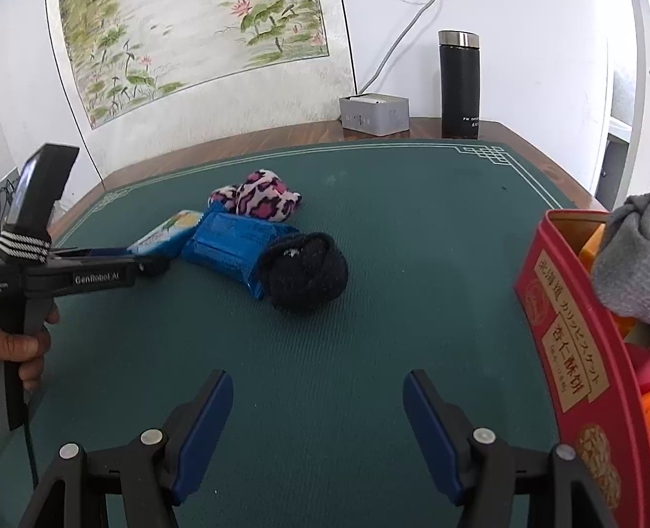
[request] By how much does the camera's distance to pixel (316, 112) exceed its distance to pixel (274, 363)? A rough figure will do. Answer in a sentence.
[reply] Pixel (316, 112) sits 44 centimetres further back.
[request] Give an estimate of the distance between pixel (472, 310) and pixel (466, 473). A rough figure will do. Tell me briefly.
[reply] Around 14 centimetres, point to point.
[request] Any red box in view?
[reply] Yep
